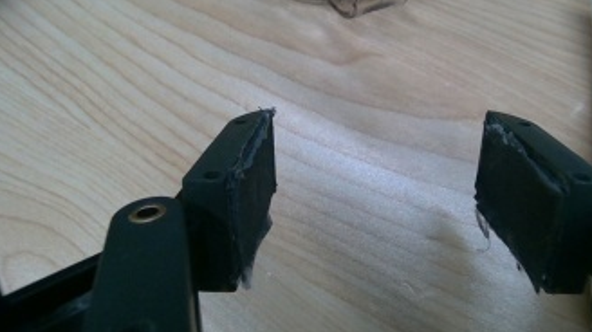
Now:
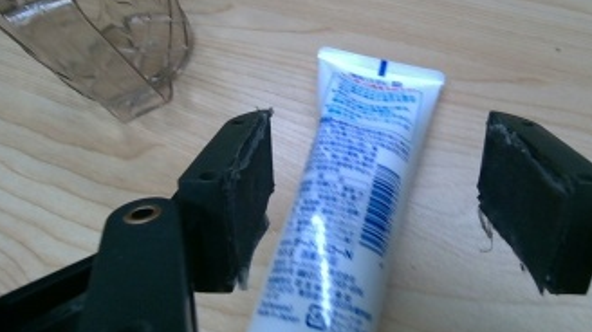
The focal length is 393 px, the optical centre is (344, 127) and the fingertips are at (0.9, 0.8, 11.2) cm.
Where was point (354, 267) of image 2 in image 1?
out of view
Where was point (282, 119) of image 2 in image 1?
[531, 50]
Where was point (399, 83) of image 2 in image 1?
out of view
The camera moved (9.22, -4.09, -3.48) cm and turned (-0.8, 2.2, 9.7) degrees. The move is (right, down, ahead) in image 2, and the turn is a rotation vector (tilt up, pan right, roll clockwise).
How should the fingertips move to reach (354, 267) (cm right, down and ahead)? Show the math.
Match in image 1: out of view, so can't triangulate
Depth by eye ≈ 12.1 cm
Right of the camera = (x - centre x) · depth / focal length = (354 - 344) · 12.1 / 393 = 0.3 cm
Down from the camera = (y - centre y) · depth / focal length = (267 - 127) · 12.1 / 393 = 4.3 cm
Offset = (right, down, depth) - fingertips = (0.3, 4.3, 12.1) - (0.9, 0.8, 11.2) = (-0.6, 3.5, 0.9) cm
Between the fingers? no
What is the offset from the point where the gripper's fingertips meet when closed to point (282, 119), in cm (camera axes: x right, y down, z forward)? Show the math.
Match in image 1: (531, 50)
Lens distortion: small
Without the rotation = (531, 50) rotated by (0.8, -2.2, -9.7) degrees = (498, 17)
Disparity in x = 498 - 282 = 216 px
Pixels from centre = 498 - 344 = 154 px
Depth = (focal length · move right - pixels from centre · move ahead) / disparity = (393 · 9.22 - 154 · (-3.48)) / 216 = (3623.46 - (-535.92)) / 216 = 4159.38 / 216 = 19.3 cm
Right of the camera = (x - centre x) · depth / focal length = (282 - 344) · 19.3 / 393 = -3.0 cm
Down from the camera = (y - centre y) · depth / focal length = (119 - 127) · 19.3 / 393 = -0.4 cm
Offset = (right, down, depth) - fingertips = (-3.0, -0.4, 19.3) - (0.9, 0.8, 11.2) = (-3.9, -1.2, 8.1) cm
Between the fingers? no
